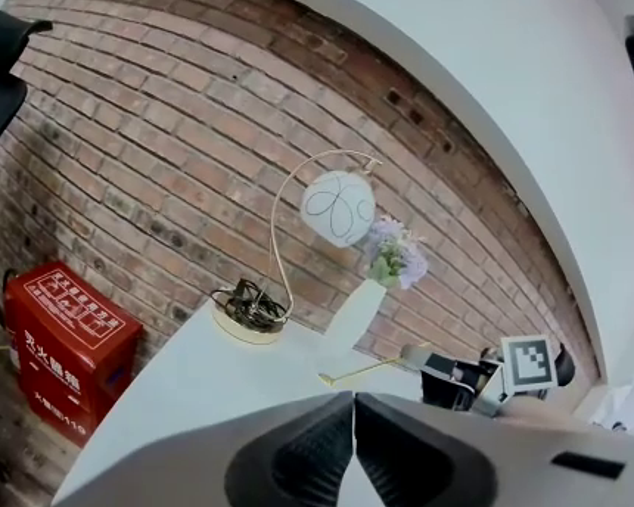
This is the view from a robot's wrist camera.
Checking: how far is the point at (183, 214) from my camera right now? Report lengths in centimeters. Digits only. 51.7
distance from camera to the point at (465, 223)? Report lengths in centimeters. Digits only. 57.2
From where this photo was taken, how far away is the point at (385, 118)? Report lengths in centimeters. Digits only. 51.0
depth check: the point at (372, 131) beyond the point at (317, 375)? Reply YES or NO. YES
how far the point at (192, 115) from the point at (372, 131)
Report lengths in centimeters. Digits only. 43.4
